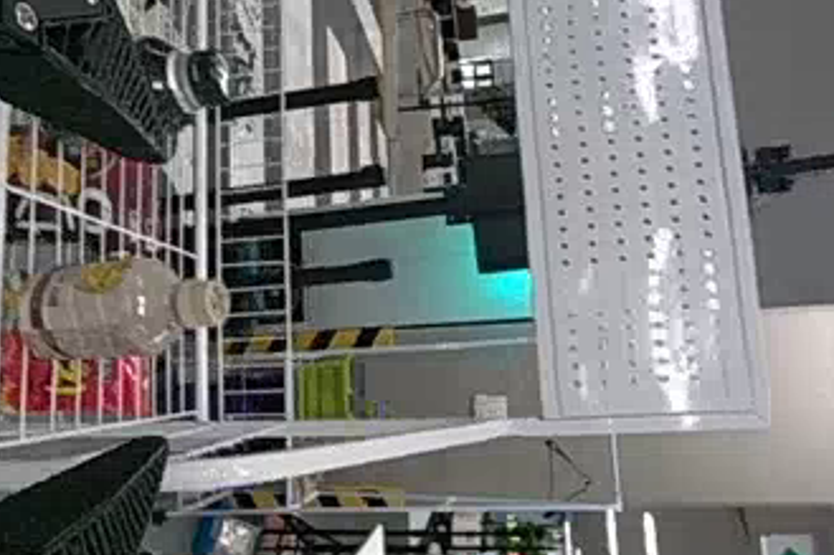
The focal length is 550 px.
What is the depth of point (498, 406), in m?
2.08
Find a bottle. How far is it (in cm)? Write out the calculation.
Position in the image: (105, 310)
Opposite edges: (20, 311), (228, 303)
Span in pixels = √((228 − 20)² + (311 − 303)²) = 208 px
Real span ≈ 12.6 cm
Distance from the camera = focal length × real span ÷ span in pixels = 550 × 12.6 ÷ 208 = 33.3 cm
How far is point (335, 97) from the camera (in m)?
1.84
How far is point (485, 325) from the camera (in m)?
2.16
